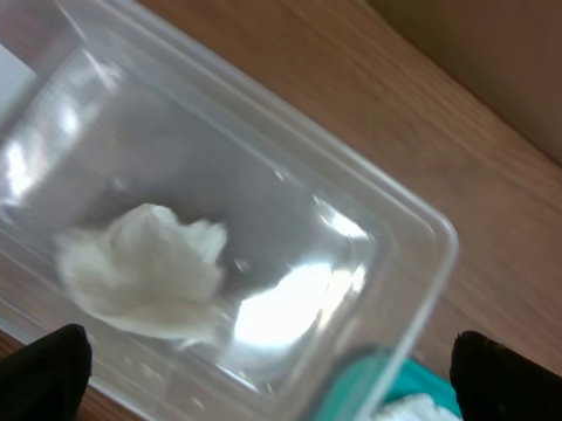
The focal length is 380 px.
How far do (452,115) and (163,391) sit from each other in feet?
1.137

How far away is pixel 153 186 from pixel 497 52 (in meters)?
0.296

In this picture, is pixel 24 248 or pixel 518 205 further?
pixel 518 205

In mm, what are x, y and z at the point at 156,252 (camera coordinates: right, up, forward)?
(-93, -31, 282)

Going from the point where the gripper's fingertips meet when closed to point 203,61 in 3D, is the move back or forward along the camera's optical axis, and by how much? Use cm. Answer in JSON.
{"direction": "forward", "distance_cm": 12.8}

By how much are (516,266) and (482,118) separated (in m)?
0.139

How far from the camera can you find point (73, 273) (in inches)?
10.61

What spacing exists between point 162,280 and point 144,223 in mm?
44

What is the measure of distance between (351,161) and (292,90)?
127 mm

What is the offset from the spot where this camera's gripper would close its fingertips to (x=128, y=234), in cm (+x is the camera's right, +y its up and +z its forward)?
(-10.9, 1.6, 18.0)

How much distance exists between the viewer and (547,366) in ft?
1.132

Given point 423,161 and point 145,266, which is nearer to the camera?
point 145,266

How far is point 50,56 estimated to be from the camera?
0.282m

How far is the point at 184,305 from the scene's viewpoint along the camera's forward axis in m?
0.292

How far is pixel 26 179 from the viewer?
0.968 feet

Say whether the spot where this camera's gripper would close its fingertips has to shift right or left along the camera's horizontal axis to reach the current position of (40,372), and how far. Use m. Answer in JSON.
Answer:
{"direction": "left", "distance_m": 0.045}

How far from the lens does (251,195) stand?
0.320 metres

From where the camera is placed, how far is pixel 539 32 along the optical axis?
26.8cm

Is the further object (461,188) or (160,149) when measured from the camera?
(461,188)

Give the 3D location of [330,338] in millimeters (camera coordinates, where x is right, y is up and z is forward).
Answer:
(41, -107, 318)

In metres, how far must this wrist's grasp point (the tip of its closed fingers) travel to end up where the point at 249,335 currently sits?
0.227

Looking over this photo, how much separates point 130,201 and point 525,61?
328 millimetres

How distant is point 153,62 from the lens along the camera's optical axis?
30.2 cm

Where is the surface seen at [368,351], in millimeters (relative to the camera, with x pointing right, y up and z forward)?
(73, -119, 320)

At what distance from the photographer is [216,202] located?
31.5cm
